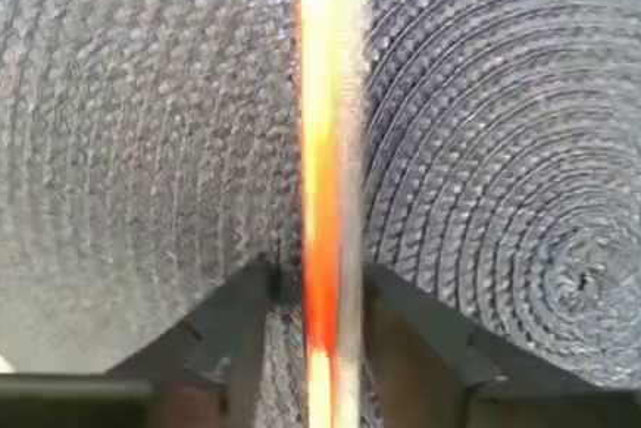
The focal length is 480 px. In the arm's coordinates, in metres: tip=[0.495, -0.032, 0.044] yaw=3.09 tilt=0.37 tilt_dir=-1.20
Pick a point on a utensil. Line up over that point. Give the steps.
Utensil: pixel (321, 199)
Spot straight below the gripper: (302, 286)
Gap right in the picture ≈ 0.005 m
Gap up in the picture ≈ 0.019 m
Picture right, in the arm's axes = (cos(yaw), sin(yaw)) = (cos(3.09), sin(3.09)) = (-0.999, 0.052)
Picture up, in the arm's axes = (-sin(yaw), cos(yaw)) = (-0.052, -0.999)
Move = gap right × picture right + gap up × picture up = 0.005 × (-0.999, 0.052) + 0.019 × (-0.052, -0.999) = (-0.006, -0.019) m
New position = tip + move = (0.495, -0.032) + (-0.006, -0.019) = (0.489, -0.051) m
Distance to move = √((-0.006)² + (-0.019)²) = 0.01992 m
Lined up before moving (within 0.02 m)? 0.01992 < 0.02, so yes
